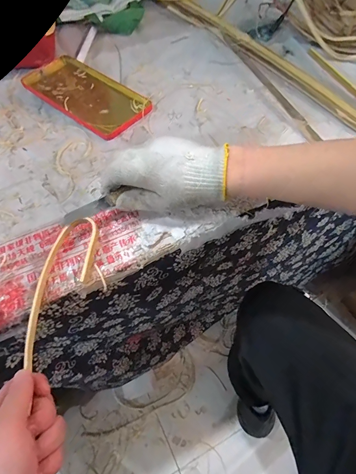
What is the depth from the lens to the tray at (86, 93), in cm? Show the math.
Edge pixels: (34, 70), (132, 125)
Actual size across the line of sight ≈ 20.1 cm
Apparent size = √((132 − 34)² + (125 − 70)²) = 112 px
Focal length ≈ 290 px
Depth = focal length × actual size / apparent size = 290 × 20.1 / 112 = 52.0 cm
